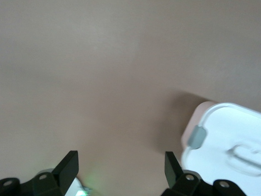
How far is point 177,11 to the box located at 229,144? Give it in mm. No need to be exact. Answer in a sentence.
Measured point to point, point 177,11 and the box located at 229,144 are 433 mm apart.
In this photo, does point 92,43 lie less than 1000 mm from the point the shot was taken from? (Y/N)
Y.
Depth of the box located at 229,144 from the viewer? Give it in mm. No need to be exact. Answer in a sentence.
Measured from the camera, the box located at 229,144 is 436 mm away.
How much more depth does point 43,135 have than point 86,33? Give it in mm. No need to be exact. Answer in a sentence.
Relative to point 86,33, point 43,135 is further back by 89 mm.
